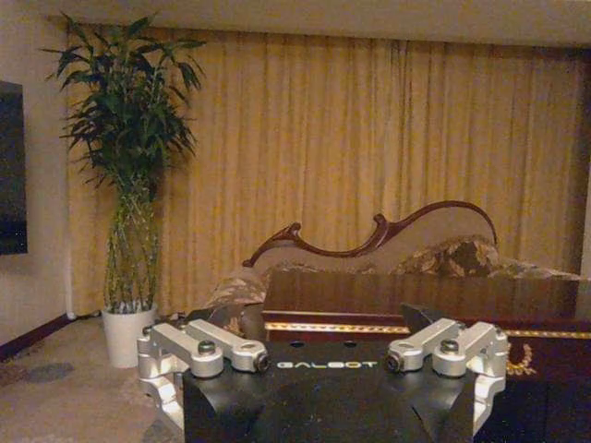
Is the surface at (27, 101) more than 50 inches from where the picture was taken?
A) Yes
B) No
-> A
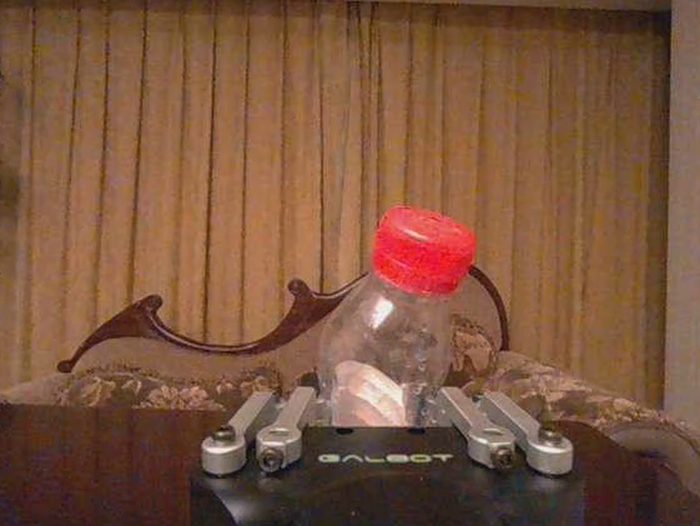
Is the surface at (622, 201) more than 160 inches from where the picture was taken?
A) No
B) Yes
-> A
